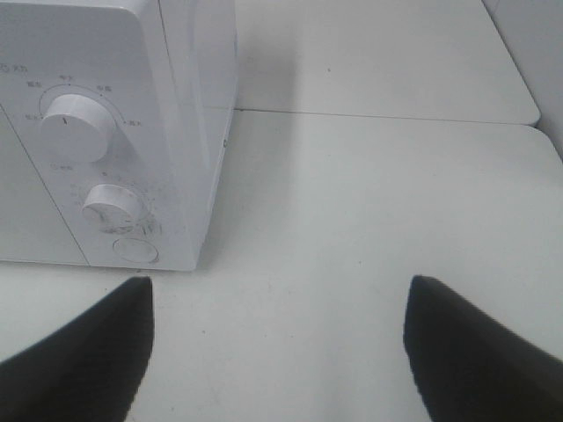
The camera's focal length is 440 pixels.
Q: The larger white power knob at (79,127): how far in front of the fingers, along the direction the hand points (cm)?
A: 14.3 cm forward.
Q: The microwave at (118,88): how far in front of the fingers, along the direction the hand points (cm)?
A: 15.0 cm forward.
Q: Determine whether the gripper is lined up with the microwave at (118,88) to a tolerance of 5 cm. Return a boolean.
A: false
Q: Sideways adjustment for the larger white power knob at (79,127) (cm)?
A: From here, 10.9 cm left.
